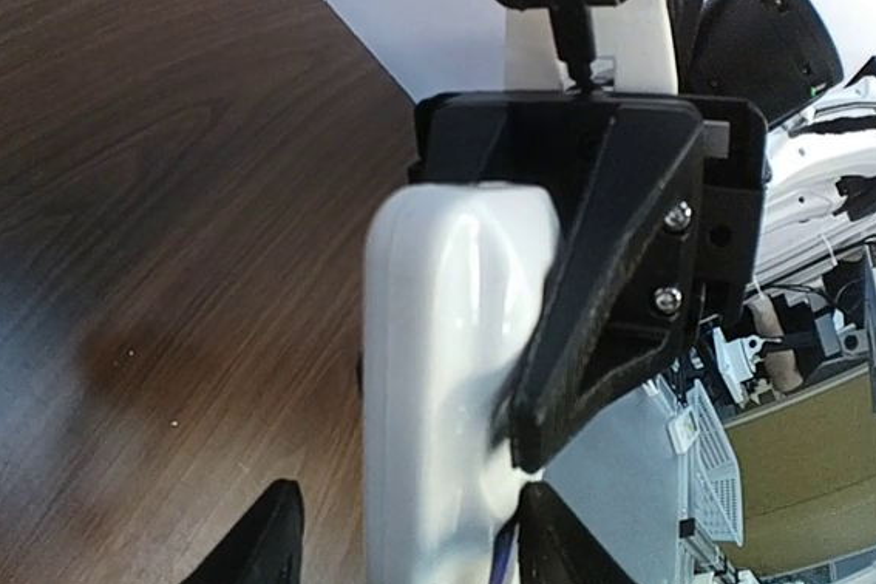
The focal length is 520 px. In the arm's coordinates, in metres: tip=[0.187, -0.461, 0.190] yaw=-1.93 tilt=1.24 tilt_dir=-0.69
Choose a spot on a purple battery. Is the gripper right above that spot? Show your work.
Purple battery: pixel (504, 564)
Going straight down, the gripper lands at: (409, 506)
Gap right in the picture ~ 0.010 m
Gap up in the picture ~ -0.013 m
Picture right, in the arm's axes = (cos(yaw), sin(yaw)) = (cos(-1.93), sin(-1.93)) = (-0.352, -0.936)
Picture up, in the arm's axes = (-sin(yaw), cos(yaw)) = (0.936, -0.352)
Move = gap right * picture right + gap up * picture up = 0.010 * (-0.352, -0.936) + (-0.013) * (0.936, -0.352) = (-0.016, -0.005) m
Goal = tip + move = (0.187, -0.461) + (-0.016, -0.005) = (0.171, -0.466) m
Length of the move = sqrt((-0.016)**2 + (-0.005)**2) = 0.017 m
Lined up (within 0.02 m)? 0.017 < 0.02, so yes
